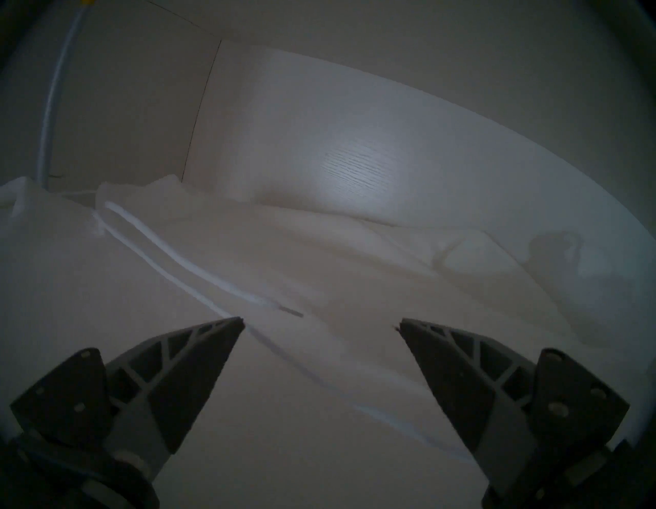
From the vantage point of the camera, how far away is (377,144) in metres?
0.323

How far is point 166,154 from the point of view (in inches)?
15.57

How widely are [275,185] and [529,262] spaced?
1.229 ft

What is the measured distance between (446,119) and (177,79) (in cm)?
39.4

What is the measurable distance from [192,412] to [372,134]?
0.341 metres

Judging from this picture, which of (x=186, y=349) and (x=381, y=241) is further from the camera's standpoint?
(x=381, y=241)

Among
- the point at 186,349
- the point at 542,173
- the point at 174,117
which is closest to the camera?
the point at 186,349

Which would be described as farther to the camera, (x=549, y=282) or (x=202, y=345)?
(x=549, y=282)

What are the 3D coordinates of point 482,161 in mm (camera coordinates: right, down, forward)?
(191, -108, 281)

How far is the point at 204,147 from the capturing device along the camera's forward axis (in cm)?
42.5

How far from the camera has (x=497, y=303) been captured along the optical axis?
305mm

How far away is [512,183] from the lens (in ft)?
0.899

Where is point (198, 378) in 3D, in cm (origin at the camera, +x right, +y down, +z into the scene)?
(-4.2, 4.2, 7.7)

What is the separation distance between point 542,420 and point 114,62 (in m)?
0.455

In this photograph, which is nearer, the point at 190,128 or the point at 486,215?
the point at 486,215

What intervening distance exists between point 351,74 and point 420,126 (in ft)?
0.370

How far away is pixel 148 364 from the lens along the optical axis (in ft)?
0.227

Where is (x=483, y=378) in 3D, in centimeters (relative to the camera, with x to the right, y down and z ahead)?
(4.4, 3.5, 6.2)

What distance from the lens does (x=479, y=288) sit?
31.0cm

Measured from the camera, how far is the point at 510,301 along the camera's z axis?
0.981 ft

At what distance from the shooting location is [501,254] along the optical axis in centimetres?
29.6

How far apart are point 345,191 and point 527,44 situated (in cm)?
26.2

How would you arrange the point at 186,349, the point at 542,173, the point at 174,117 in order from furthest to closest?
the point at 174,117 → the point at 542,173 → the point at 186,349
